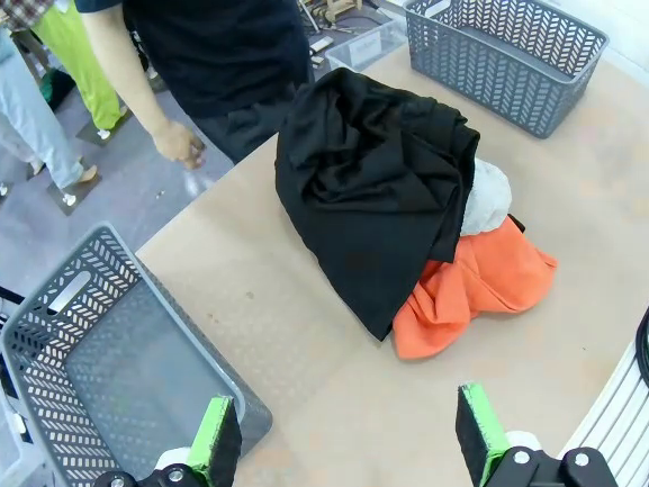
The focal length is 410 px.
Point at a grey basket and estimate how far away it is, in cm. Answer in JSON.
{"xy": [496, 34], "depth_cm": 67.4}
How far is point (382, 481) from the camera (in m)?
0.396
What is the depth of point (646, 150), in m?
0.542
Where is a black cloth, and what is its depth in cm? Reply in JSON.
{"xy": [376, 165], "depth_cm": 37.6}
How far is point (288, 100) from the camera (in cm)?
80.3
